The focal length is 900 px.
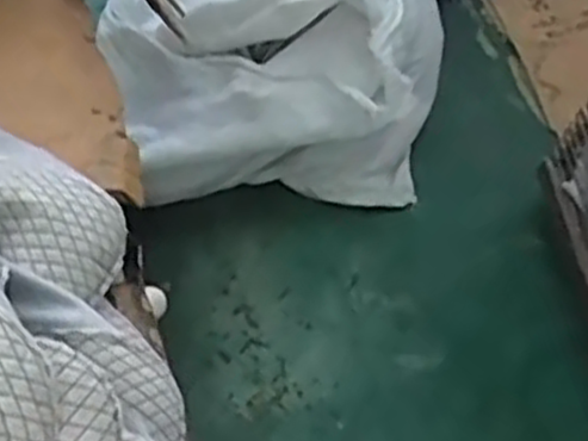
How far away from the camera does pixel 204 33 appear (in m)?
1.651

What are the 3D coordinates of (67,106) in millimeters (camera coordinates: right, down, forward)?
(-235, -118, 934)

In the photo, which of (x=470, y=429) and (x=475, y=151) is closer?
(x=470, y=429)

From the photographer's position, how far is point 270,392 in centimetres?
150.5

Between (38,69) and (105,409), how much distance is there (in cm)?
47.3

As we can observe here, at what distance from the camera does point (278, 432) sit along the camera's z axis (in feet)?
4.840

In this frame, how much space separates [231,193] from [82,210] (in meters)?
0.882

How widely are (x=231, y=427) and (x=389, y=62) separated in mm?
648

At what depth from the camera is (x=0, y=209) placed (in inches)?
28.69

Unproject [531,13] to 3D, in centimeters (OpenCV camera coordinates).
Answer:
(49.3, -42.9, 194.3)

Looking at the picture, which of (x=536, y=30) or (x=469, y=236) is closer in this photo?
(x=469, y=236)

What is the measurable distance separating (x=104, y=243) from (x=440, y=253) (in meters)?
0.989

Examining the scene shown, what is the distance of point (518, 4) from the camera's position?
195.3 centimetres

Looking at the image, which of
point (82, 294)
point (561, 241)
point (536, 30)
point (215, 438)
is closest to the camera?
point (82, 294)

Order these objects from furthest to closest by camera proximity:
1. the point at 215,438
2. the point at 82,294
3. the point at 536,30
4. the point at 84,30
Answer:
1. the point at 536,30
2. the point at 215,438
3. the point at 84,30
4. the point at 82,294

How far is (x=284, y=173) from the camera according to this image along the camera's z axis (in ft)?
5.423

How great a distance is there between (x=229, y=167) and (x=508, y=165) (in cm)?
54.5

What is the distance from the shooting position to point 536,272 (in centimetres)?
164.4

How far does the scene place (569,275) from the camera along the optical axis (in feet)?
5.424

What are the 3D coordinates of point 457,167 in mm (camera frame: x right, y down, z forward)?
(309, -100, 1745)

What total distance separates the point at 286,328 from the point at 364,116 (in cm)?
38.7

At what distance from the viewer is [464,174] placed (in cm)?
174.2

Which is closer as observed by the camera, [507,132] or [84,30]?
[84,30]
